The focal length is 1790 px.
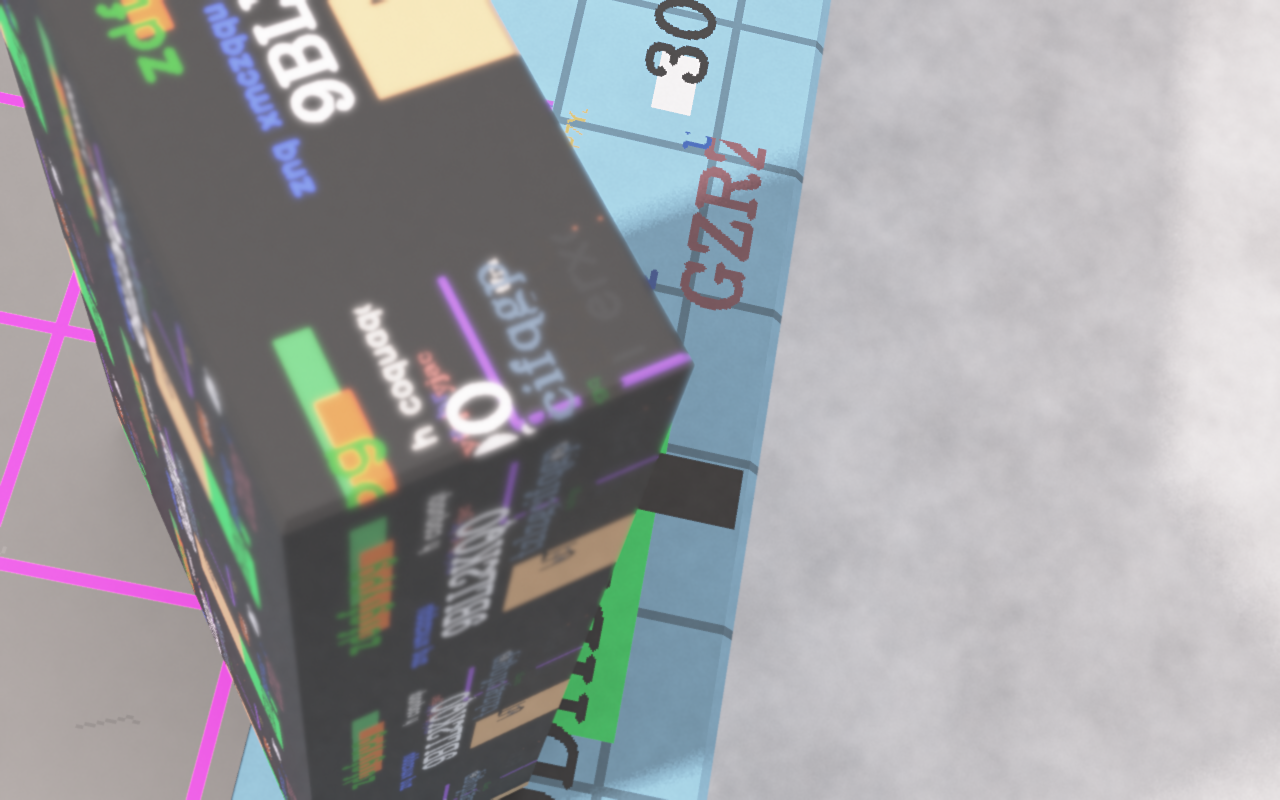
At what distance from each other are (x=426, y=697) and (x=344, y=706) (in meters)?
0.02

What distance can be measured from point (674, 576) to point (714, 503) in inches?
0.64

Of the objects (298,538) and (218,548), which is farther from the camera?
(218,548)

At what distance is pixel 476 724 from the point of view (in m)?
0.24

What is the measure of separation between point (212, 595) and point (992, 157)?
934 millimetres

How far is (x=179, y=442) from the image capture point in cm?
20.3

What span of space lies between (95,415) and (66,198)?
105 millimetres

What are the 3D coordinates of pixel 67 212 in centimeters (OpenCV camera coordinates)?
(-7.3, -2.4, 22.9)

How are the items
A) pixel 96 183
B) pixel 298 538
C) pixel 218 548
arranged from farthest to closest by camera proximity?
pixel 218 548 > pixel 96 183 > pixel 298 538

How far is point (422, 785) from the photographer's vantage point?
10.15 inches

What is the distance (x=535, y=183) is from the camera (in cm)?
15.6

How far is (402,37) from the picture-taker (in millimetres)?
160

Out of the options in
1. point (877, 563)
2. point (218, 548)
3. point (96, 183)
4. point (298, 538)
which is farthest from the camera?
point (877, 563)

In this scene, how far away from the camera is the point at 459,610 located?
7.27 inches

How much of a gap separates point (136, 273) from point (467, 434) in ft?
0.15

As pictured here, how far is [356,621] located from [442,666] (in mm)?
33

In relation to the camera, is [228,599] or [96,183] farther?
[228,599]

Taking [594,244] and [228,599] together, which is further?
[228,599]

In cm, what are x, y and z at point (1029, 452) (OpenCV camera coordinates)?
(22.8, 3.1, 104.8)

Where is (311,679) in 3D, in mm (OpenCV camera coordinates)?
(-33, 28, 181)

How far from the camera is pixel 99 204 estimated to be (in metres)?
0.18

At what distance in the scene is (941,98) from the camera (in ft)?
3.75

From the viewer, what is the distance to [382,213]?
0.501 feet
